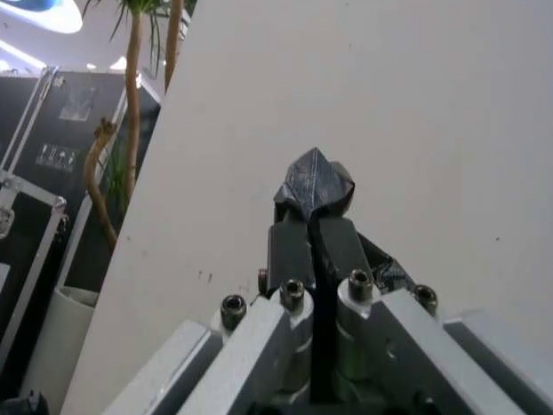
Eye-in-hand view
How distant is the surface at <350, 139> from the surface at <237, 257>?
approx. 333 mm
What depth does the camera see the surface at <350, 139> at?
approx. 665 mm
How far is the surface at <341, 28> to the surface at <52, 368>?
approx. 1236 mm
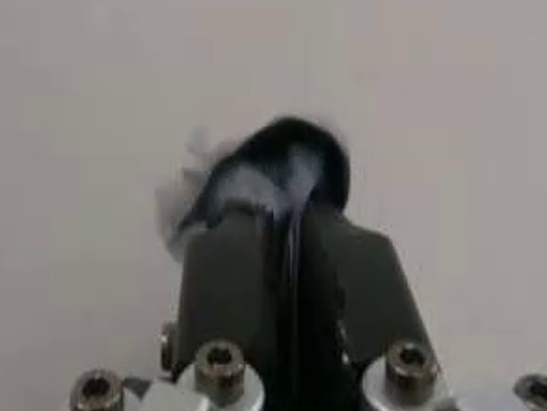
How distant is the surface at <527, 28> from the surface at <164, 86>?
approx. 373 mm
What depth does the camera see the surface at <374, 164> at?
approx. 457 mm
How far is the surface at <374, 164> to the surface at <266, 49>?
approx. 112 mm
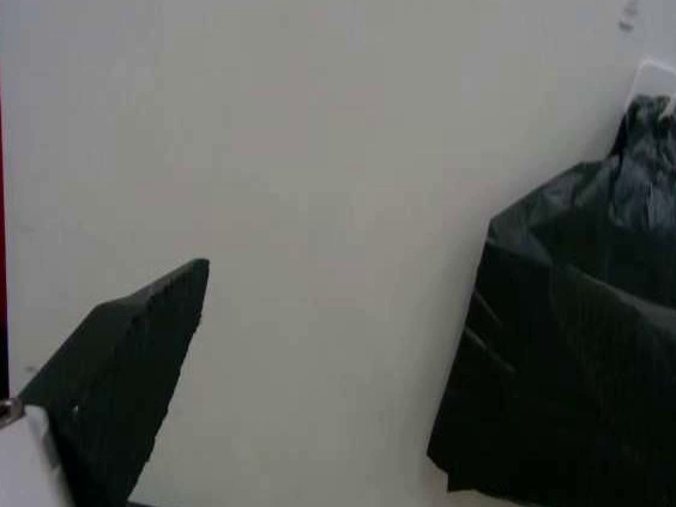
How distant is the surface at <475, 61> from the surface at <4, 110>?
approx. 567 mm
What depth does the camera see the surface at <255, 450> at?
approx. 560 mm
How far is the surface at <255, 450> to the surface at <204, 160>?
approx. 313 mm
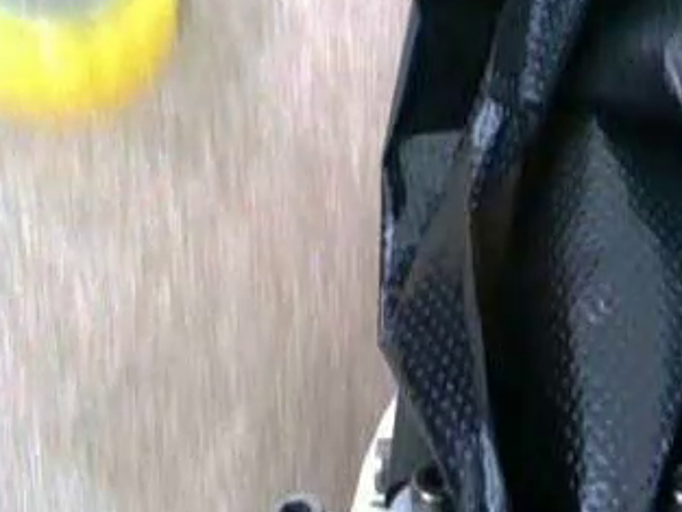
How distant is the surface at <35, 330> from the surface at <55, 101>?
approx. 88 mm
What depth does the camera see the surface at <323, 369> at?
approx. 379 mm
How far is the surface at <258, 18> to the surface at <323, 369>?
approx. 164 mm
